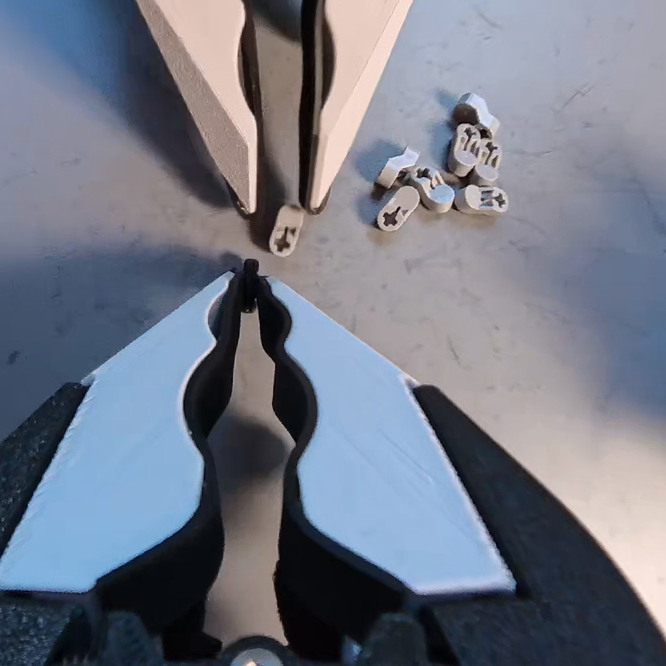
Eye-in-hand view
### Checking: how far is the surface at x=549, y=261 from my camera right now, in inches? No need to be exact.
7 inches

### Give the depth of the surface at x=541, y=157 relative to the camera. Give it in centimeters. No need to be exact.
19 centimeters

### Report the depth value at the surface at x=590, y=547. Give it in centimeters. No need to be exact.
7 centimeters

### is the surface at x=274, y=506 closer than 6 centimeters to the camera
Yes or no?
no

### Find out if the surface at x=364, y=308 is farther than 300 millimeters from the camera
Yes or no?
no

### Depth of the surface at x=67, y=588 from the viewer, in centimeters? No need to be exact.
6 centimeters

